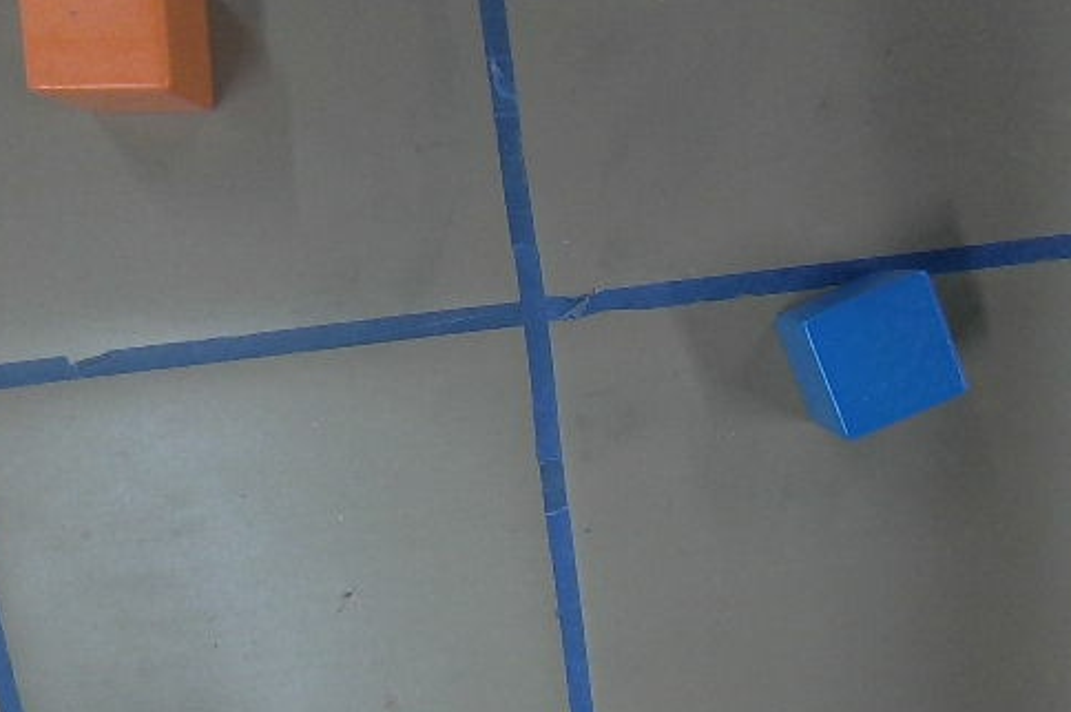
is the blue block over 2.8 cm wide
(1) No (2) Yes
(2) Yes

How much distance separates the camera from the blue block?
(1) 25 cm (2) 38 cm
(2) 38 cm

